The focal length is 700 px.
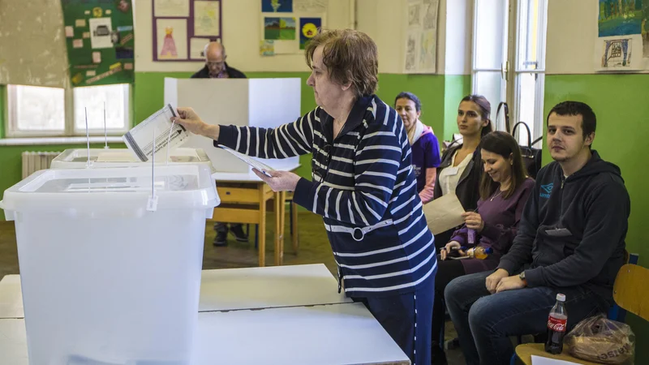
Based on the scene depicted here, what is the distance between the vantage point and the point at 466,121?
11.8 feet

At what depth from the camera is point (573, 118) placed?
2.44 metres

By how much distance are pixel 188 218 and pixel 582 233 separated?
1.65 metres

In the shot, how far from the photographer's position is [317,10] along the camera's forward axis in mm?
6523

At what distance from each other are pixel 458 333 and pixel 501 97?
2171 mm

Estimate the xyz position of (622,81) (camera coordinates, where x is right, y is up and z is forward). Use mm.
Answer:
(1150, 390, 2707)

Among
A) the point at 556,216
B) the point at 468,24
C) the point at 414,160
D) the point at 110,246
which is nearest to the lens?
the point at 110,246

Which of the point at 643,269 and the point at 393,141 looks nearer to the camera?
the point at 393,141

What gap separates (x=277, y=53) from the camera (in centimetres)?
652

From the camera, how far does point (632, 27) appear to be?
2.64 meters

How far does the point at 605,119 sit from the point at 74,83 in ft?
16.7

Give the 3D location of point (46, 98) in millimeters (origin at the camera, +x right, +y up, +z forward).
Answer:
(-2572, 777, 6496)

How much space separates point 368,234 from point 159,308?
0.63 metres

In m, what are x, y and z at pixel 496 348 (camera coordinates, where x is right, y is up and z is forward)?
(0.60, -0.58, 2.46)

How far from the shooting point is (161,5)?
6398 millimetres

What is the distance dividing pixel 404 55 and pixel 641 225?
10.5 ft

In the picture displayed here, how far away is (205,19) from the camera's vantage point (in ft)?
21.1

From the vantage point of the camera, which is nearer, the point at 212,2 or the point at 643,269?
the point at 643,269

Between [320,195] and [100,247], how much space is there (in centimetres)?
57

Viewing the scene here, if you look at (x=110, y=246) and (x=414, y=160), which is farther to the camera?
(x=414, y=160)

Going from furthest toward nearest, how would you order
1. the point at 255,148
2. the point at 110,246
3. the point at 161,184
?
the point at 255,148 > the point at 161,184 > the point at 110,246

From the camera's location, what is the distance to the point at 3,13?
6.14 metres

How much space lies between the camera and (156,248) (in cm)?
115
